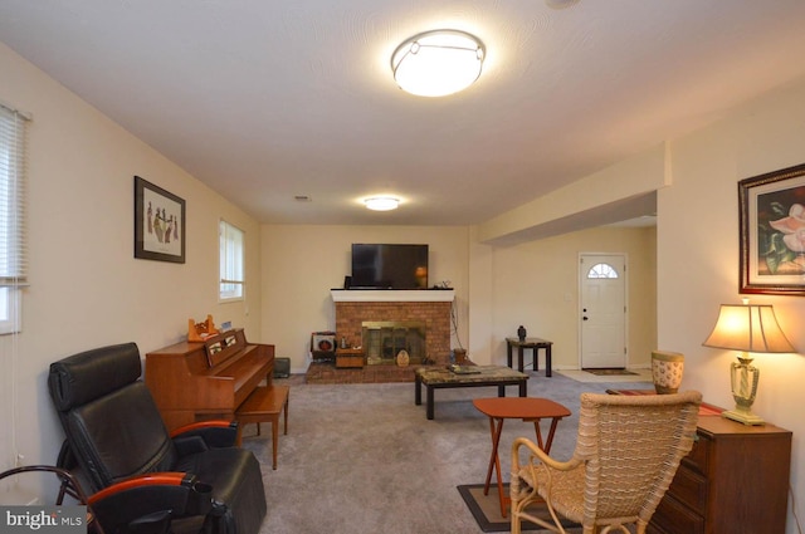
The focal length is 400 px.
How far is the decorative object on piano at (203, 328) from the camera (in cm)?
346.1
